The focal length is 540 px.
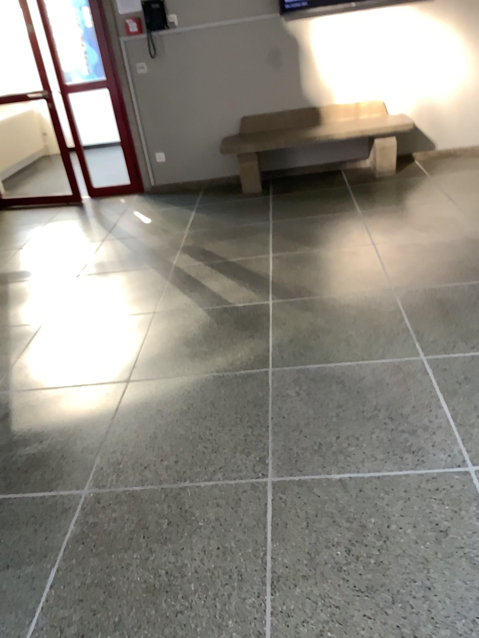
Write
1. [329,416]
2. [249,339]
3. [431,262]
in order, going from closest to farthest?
1. [329,416]
2. [249,339]
3. [431,262]

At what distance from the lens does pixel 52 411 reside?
245 cm

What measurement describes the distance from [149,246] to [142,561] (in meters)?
2.81

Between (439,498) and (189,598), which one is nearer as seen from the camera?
(189,598)

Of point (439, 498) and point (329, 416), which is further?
point (329, 416)

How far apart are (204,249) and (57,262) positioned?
115cm

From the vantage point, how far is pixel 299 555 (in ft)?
5.35

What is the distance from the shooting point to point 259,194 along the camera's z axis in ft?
16.2

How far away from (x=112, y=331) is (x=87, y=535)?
140 cm

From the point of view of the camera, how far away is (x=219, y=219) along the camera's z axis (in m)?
4.49

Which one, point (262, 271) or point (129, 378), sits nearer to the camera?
point (129, 378)

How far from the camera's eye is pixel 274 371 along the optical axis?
2.49 meters

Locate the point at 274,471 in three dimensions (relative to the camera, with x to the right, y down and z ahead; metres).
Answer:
(0.12, 0.56, 1.95)

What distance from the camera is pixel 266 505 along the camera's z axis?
1.81 m

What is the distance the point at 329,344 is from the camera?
103 inches

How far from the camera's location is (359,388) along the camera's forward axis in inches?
90.4

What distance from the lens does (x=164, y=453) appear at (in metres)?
2.11

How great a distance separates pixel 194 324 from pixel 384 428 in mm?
1278

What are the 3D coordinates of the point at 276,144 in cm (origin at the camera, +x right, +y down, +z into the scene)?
(32, -152, 473)

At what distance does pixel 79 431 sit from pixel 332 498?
1117mm

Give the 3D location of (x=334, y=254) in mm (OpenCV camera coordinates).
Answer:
(618, -415, 3537)

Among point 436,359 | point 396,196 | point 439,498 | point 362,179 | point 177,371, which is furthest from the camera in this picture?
point 362,179

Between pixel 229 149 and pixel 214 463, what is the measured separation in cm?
352
